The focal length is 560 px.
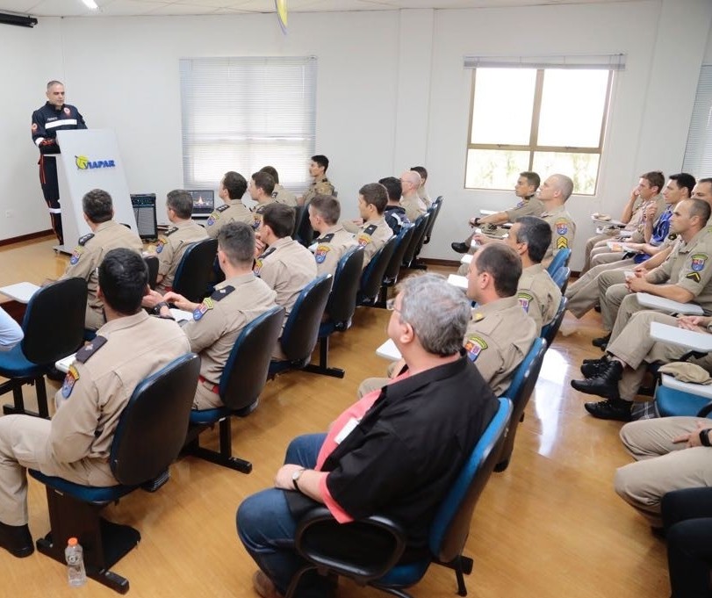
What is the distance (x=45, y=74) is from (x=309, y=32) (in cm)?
350

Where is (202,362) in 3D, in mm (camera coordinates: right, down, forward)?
(-678, 279, 2467)

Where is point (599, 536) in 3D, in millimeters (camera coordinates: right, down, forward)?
(1010, 984, 2322)

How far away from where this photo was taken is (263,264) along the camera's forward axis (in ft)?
10.6

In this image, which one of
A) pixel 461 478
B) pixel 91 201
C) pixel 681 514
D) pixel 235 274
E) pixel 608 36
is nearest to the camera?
pixel 461 478

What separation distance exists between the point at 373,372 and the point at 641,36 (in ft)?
15.6

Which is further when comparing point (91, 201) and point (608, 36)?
point (608, 36)

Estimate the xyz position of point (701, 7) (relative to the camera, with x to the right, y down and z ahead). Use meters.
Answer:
(3.44, -2.90, 5.56)

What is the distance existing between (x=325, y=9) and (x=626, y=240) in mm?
4264

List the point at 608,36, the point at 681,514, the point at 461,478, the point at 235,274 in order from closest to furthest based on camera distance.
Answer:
the point at 461,478 → the point at 681,514 → the point at 235,274 → the point at 608,36

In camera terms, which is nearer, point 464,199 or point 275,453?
point 275,453

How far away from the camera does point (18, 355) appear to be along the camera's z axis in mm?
2816

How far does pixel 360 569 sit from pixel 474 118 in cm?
604

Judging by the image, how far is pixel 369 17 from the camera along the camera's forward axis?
6.58 metres

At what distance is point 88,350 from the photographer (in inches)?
68.5

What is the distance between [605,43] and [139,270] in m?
5.91

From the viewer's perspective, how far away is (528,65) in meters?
6.21

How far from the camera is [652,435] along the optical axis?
93.7 inches

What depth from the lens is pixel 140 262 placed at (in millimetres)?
1861

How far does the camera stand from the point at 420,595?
1982mm

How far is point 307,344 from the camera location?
3.05 meters

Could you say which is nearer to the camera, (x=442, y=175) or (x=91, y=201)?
(x=91, y=201)

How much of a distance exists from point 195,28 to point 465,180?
3921mm
